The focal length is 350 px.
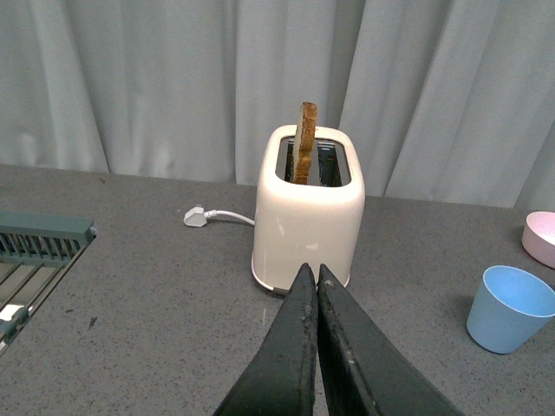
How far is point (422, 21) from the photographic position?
536 millimetres

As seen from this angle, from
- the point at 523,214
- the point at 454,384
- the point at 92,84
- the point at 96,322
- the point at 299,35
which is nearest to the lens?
the point at 454,384

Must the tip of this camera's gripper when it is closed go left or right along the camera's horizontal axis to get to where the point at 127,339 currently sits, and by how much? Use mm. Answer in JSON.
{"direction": "left", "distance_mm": 183}

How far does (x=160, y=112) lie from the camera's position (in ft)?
2.146

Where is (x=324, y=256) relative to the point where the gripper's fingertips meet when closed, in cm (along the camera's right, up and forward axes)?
(4.7, -3.3, 31.6)

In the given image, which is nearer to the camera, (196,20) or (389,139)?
(196,20)

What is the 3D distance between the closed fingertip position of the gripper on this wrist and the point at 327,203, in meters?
0.284

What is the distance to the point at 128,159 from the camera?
0.718 metres

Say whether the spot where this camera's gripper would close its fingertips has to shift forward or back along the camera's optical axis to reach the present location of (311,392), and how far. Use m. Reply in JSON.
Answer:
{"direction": "back", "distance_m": 0.040}

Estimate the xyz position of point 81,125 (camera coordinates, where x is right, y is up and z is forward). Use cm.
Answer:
(-37.8, 17.1, 66.6)

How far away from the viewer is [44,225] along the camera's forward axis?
1.849 feet

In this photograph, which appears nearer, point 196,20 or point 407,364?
point 407,364

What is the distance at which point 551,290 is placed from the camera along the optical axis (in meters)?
0.388

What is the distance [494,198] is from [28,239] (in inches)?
34.28

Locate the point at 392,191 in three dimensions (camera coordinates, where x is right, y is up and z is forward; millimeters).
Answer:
(233, 43, 700)

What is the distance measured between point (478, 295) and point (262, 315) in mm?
263

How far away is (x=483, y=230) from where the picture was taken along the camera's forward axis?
2.072ft

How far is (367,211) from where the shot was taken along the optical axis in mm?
665

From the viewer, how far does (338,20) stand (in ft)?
1.787

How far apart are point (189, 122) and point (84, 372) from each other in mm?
452

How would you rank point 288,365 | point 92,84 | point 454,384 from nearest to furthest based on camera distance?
1. point 288,365
2. point 454,384
3. point 92,84

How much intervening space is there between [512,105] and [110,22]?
2.277 ft

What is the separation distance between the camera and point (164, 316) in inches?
16.89

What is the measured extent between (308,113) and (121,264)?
1.125 feet

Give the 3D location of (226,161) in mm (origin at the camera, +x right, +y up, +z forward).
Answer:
(-102, 104, 702)

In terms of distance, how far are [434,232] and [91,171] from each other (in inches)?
27.39

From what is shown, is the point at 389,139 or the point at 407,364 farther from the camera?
the point at 389,139
